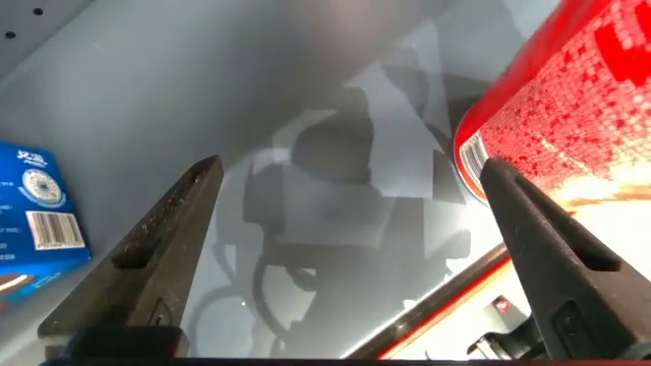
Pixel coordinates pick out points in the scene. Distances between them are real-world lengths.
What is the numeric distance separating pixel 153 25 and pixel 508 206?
228 millimetres

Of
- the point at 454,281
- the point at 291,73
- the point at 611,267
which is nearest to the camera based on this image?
the point at 611,267

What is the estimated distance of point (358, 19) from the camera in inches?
7.49

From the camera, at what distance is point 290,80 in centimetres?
19.3

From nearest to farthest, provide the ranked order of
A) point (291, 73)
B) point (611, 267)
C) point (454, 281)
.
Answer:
point (611, 267) → point (454, 281) → point (291, 73)

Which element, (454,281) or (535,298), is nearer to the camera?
(535,298)

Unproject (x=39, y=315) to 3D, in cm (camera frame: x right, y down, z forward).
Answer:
(-17.6, 7.9, 20.3)

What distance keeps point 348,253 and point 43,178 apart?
189 mm

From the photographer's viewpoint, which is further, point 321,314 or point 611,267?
point 321,314

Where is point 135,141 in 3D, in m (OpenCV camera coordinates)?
(-0.117, -0.029, 0.205)

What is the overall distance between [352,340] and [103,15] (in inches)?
10.13

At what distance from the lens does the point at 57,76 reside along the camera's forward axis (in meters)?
0.221

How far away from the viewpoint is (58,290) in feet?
0.667

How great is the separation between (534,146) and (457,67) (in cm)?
8.9

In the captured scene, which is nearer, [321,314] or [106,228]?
[321,314]

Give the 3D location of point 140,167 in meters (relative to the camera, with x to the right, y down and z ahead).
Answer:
(-0.113, -0.013, 0.203)

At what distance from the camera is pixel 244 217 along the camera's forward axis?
0.188 m

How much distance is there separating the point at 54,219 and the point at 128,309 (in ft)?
0.562

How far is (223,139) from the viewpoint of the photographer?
196 millimetres

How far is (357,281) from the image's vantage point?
0.174 metres

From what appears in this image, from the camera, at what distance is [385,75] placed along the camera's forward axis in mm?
184

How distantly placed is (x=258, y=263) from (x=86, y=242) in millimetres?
114

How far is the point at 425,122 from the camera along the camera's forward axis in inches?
6.99
